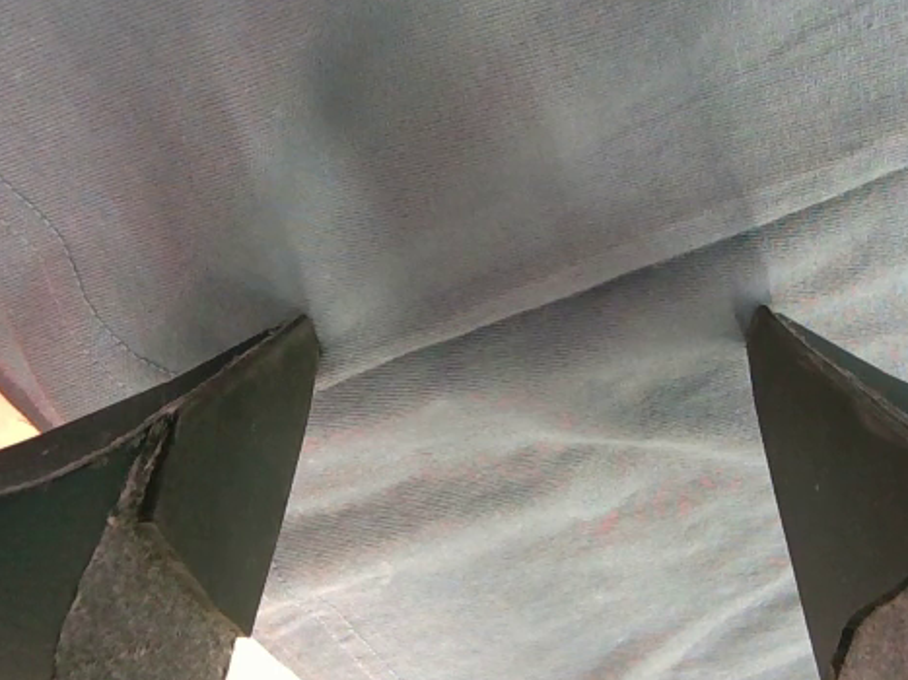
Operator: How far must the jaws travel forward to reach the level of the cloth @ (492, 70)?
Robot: Approximately 2 centimetres
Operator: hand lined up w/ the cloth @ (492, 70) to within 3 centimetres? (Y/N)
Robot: N
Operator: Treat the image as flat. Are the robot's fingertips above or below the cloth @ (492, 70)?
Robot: Below
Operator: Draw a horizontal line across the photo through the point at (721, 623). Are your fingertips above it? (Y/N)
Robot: Y
